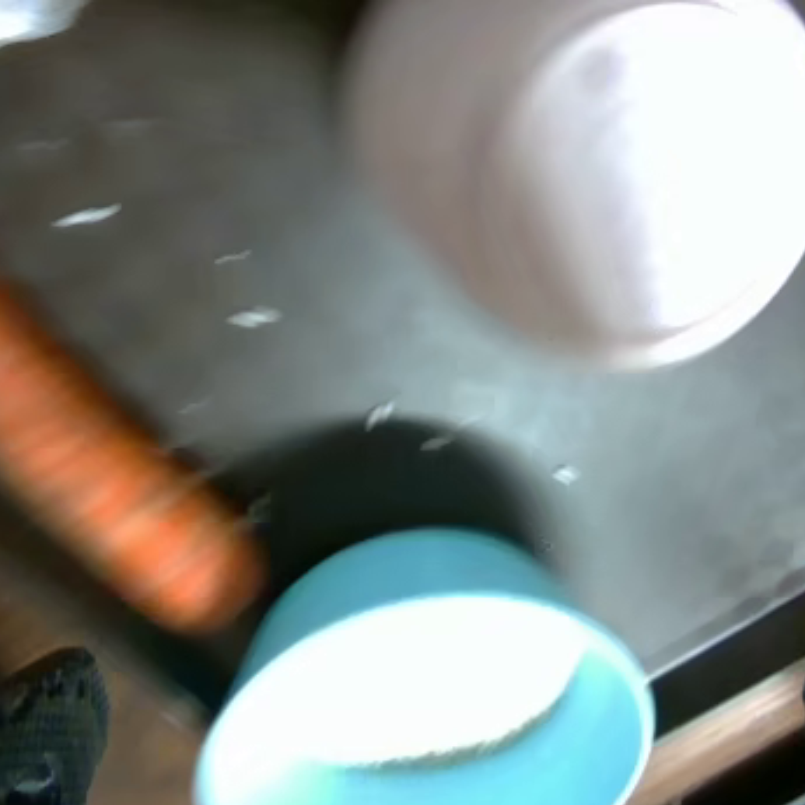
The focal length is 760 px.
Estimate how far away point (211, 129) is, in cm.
16.1
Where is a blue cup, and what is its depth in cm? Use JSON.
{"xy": [537, 789], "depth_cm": 24.0}
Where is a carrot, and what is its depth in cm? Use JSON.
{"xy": [87, 470], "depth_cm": 16.9}
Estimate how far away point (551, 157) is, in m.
0.10
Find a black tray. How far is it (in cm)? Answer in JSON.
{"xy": [754, 516], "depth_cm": 23.9}
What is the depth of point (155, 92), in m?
0.16
